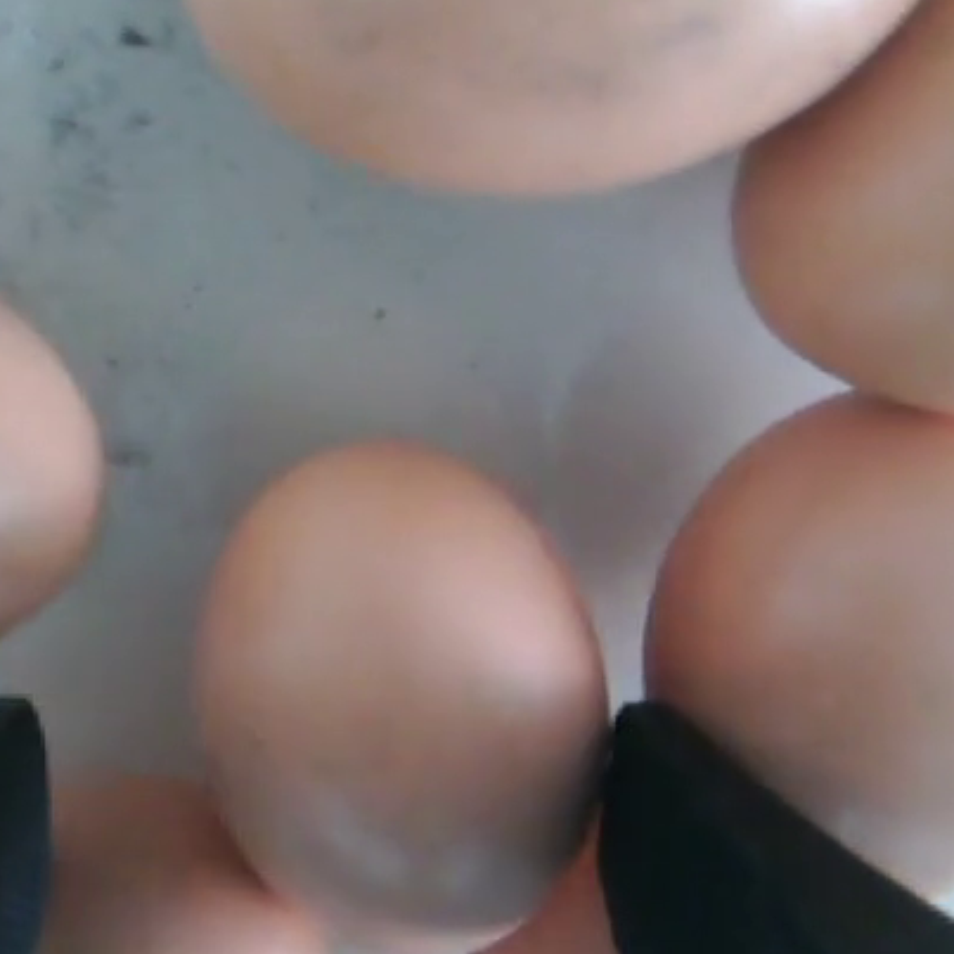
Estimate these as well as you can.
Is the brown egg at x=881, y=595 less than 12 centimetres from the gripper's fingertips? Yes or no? Yes.
